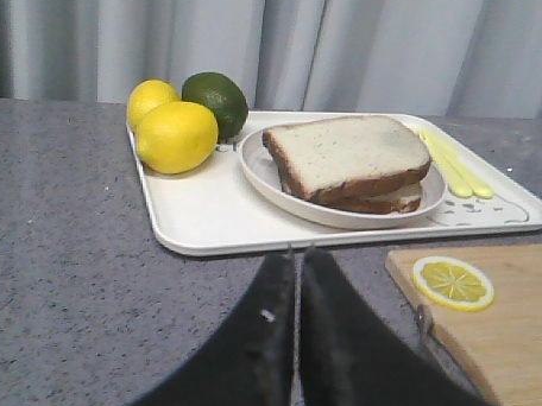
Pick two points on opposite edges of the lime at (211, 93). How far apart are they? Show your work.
Actual span ≈ 7.6 cm
Edges: (194, 75), (242, 127)
Apparent span = sqrt((242 - 194)^2 + (127 - 75)^2) = 71 px
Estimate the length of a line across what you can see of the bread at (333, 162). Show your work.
Actual span ≈ 13.9 cm
Edges: (278, 170), (426, 149)
Apparent span = sqrt((426 - 278)^2 + (170 - 149)^2) = 149 px
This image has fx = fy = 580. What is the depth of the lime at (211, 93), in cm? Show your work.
Distance = focal length * actual span / apparent span = 580 * 7.6 / 71 = 62.1 cm
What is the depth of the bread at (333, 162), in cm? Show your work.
Distance = focal length * actual span / apparent span = 580 * 13.9 / 149 = 54.1 cm
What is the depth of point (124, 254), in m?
0.415
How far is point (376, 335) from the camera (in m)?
0.083
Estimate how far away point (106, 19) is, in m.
0.646
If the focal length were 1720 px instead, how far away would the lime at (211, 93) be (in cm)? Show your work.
Distance = focal length * actual span / apparent span = 1720 * 7.6 / 71 = 184.1 cm
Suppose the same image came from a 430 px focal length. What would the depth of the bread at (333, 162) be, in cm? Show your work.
Distance = focal length * actual span / apparent span = 430 * 13.9 / 149 = 40.1 cm
